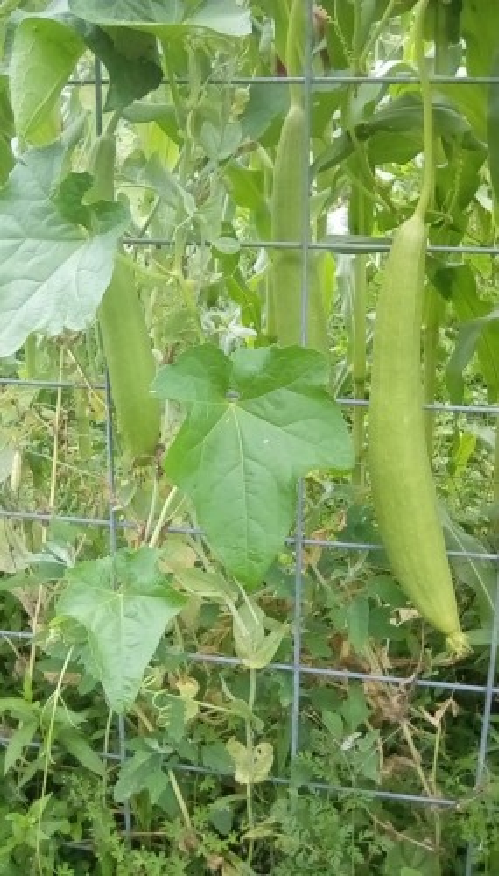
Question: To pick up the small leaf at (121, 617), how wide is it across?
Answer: 0.11 m

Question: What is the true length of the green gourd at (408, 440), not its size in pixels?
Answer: 0.41 m

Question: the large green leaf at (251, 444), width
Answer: 0.16 m

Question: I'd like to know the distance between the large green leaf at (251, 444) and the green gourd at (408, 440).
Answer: 0.16 m

